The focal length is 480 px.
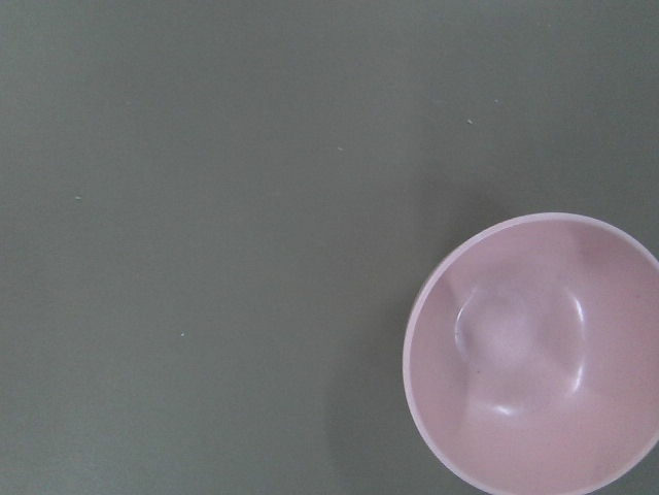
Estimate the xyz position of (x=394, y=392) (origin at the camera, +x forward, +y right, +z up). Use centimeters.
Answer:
(25.4, 3.4, -7.5)

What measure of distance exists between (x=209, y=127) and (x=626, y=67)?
0.21m

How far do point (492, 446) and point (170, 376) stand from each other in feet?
0.54

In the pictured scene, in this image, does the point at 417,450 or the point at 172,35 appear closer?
the point at 172,35

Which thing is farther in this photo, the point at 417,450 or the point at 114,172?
the point at 417,450

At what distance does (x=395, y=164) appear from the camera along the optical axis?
0.24 meters

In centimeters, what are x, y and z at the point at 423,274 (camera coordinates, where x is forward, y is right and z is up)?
(24.7, 4.8, -1.3)

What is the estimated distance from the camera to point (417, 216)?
0.801 ft

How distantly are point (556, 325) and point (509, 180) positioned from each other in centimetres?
7.8

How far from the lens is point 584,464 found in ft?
0.74

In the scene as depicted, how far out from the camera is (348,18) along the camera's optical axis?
0.23 m

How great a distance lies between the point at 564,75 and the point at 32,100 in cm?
26.3

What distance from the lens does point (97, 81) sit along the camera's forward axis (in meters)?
0.23

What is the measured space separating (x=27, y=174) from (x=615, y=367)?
0.998 ft

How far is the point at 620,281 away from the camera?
227mm

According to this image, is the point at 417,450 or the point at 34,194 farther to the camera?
the point at 417,450

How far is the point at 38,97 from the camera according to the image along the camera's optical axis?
0.757 feet

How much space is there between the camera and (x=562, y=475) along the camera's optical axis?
0.22 meters

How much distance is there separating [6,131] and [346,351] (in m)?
0.20

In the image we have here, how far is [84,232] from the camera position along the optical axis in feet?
0.78

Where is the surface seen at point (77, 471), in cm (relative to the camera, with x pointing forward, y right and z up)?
(25.0, -13.2, -11.6)
